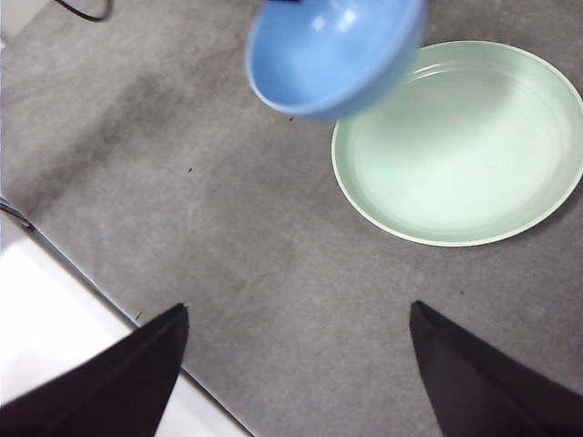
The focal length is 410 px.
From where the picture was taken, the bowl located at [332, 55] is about 379 mm away.
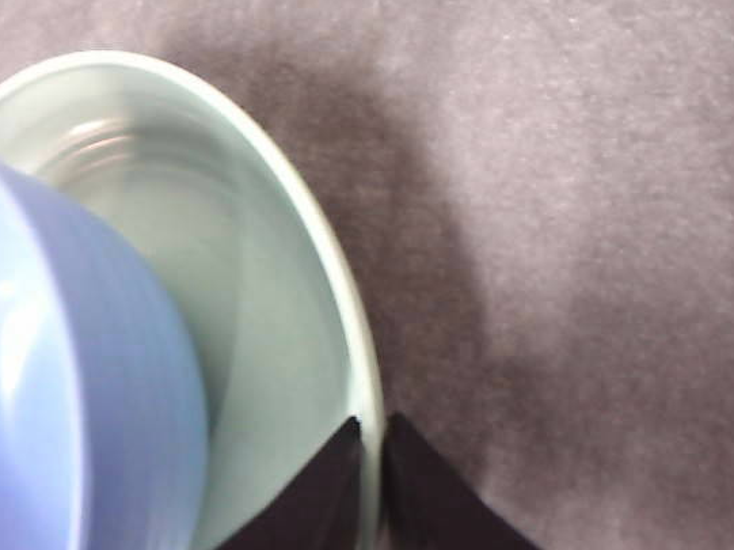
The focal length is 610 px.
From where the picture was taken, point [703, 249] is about 117 mm away.
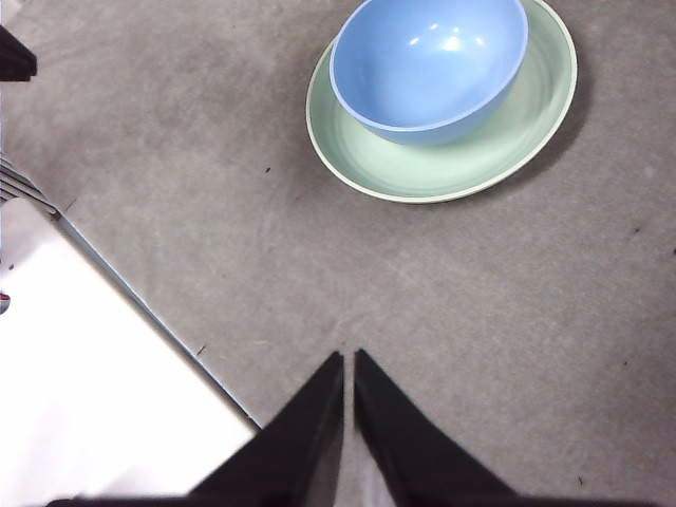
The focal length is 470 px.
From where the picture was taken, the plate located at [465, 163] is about 346 mm away.
